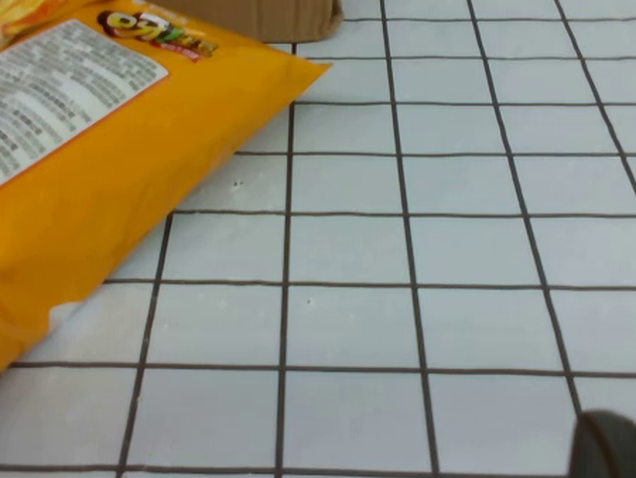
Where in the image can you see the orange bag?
(27, 153)

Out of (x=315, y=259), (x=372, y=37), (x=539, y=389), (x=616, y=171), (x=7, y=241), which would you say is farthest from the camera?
(x=372, y=37)

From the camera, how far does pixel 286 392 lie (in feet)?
0.919

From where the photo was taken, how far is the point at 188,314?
0.994ft

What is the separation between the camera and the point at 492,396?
0.281m

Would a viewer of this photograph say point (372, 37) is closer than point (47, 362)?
No

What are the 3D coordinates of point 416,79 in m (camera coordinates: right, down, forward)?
(0.047, -0.076, 0.414)

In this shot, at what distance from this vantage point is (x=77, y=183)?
266 millimetres

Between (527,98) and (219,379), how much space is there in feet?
0.688

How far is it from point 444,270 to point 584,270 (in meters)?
0.052

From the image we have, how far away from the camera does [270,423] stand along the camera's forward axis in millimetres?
272

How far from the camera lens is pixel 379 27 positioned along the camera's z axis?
448mm

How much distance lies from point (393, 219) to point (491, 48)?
0.456 ft

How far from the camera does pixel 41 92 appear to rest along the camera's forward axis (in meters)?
0.270

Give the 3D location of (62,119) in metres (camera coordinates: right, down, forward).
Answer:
(-0.080, -0.037, 0.267)

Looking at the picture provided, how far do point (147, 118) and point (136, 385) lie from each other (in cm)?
8.9

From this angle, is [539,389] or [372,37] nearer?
[539,389]

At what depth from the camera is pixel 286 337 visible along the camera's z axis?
11.69 inches
